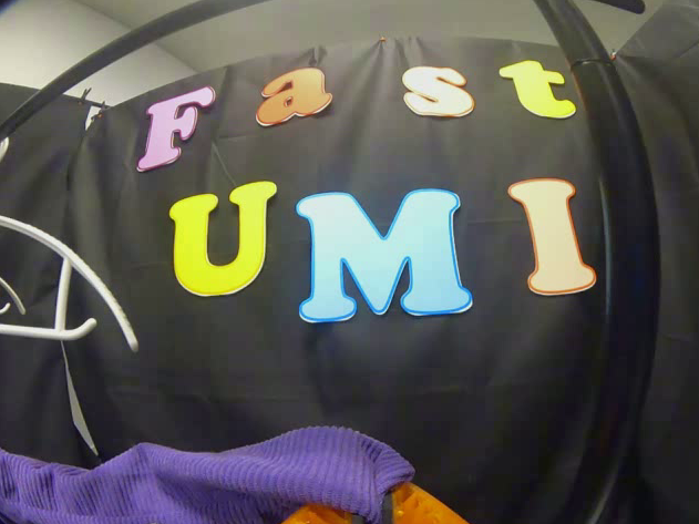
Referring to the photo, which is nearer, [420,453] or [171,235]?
[420,453]

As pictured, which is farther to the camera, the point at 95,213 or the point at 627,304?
the point at 95,213

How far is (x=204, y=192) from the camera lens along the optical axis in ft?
2.952

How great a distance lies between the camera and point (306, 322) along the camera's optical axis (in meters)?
0.755

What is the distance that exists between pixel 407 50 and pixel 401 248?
740 mm

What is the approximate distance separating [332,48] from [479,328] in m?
1.041

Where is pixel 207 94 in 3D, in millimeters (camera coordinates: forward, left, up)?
(995, 471, 648)

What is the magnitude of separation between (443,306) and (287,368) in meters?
0.372

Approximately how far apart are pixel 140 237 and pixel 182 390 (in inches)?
19.98

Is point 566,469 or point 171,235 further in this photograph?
point 171,235

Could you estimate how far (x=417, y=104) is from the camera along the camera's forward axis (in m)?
0.848

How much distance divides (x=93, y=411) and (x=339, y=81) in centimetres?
136.3

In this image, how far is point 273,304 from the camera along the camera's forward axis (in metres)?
0.781

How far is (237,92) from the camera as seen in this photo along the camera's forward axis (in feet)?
3.209

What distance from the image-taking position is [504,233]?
28.61 inches

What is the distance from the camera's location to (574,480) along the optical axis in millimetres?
558

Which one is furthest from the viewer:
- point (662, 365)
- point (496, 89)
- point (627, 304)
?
point (496, 89)

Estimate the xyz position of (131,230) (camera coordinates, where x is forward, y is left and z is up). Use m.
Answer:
(0.927, 0.657, 0.131)

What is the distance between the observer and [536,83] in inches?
31.83

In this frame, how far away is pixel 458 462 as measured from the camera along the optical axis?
2.030 feet

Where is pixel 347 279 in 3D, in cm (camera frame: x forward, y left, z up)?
(76.5, 0.5, -4.3)

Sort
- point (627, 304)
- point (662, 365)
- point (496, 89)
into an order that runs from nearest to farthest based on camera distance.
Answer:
point (662, 365)
point (627, 304)
point (496, 89)

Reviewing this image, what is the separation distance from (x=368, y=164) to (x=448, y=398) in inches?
24.70
